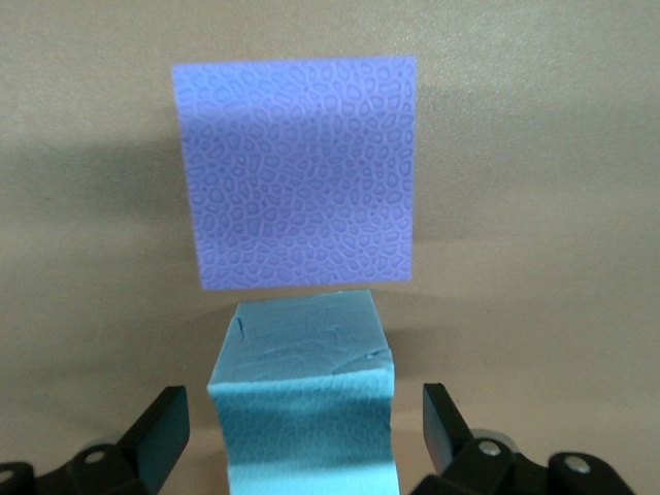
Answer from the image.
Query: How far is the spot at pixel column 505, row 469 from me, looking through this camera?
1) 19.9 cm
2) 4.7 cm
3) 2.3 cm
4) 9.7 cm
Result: 4
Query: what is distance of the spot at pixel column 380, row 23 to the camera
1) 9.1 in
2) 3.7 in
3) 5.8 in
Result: 3
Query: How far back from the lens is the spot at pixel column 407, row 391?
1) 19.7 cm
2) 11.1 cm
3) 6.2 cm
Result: 1
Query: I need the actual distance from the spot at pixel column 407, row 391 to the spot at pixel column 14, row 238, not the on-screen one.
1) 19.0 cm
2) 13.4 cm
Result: 1
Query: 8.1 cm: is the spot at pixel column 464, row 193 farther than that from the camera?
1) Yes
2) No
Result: 1
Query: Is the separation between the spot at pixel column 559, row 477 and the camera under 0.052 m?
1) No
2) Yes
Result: 1
